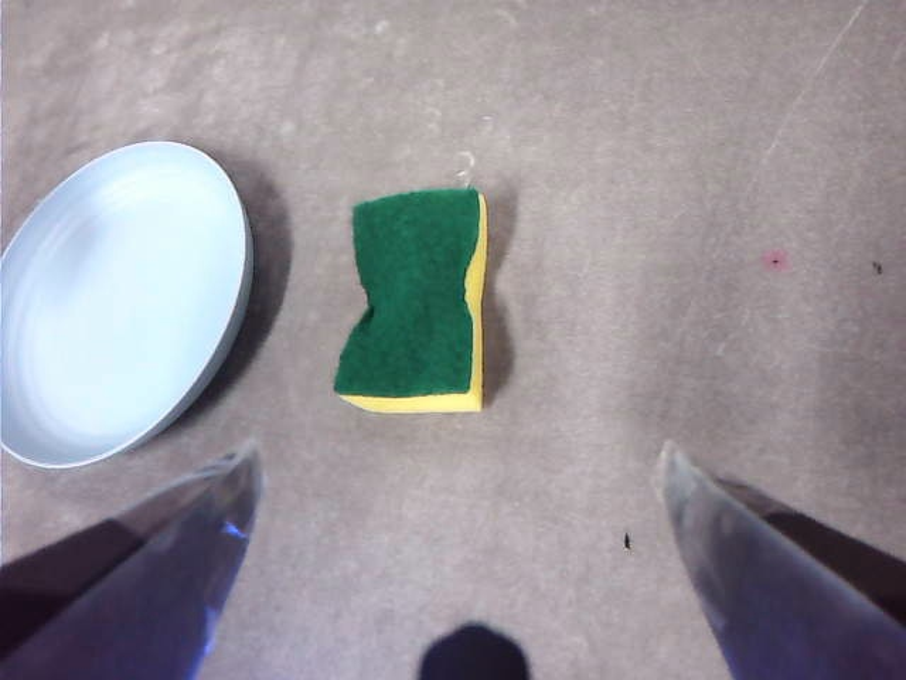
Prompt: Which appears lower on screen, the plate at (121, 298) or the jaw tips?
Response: The jaw tips

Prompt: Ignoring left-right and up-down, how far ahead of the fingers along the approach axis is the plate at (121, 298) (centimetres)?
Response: Roughly 25.8 cm

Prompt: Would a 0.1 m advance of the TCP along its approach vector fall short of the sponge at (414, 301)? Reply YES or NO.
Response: YES

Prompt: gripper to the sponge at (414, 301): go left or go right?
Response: Left

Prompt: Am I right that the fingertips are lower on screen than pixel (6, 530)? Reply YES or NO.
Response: NO

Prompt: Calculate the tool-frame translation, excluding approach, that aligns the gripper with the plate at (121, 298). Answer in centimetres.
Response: 20.8 cm left; 4.6 cm down

